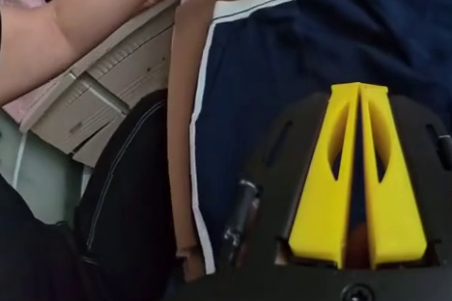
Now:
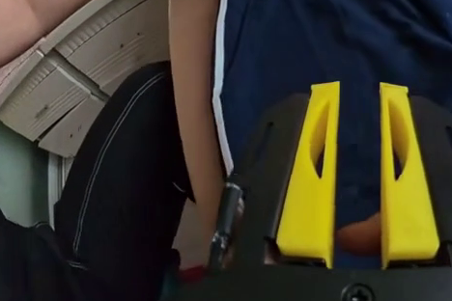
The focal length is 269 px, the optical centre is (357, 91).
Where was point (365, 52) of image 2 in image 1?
[322, 82]
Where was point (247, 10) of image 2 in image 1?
[228, 43]
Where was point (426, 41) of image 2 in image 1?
[382, 68]
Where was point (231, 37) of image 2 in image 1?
[213, 68]
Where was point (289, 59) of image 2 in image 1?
[255, 89]
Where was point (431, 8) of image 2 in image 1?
[394, 32]
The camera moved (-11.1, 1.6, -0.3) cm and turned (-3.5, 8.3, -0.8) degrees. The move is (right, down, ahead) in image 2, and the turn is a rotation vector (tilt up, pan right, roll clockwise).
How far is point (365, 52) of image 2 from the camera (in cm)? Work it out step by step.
Match in image 1: (322, 82)
Lens distortion: small
With the camera's turn undone = (322, 82) rotated by (3.5, -8.3, 0.8) degrees = (281, 64)
Parallax in x = 281 - 365 = -84 px
Pixels from centre = 281 - 357 = -76 px
Depth = (focal length * move right - pixels from centre * move ahead) / parallax = (269 * (-11.1) - (-76) * (-0.3)) / (-84) = (-2985.9 - 22.8) / (-84) = -3008.7 / (-84) = 35.8 cm
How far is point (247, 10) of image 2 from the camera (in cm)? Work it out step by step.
Match in image 1: (228, 43)
Lens distortion: too large to triangulate
Depth by eye ~ 40.6 cm
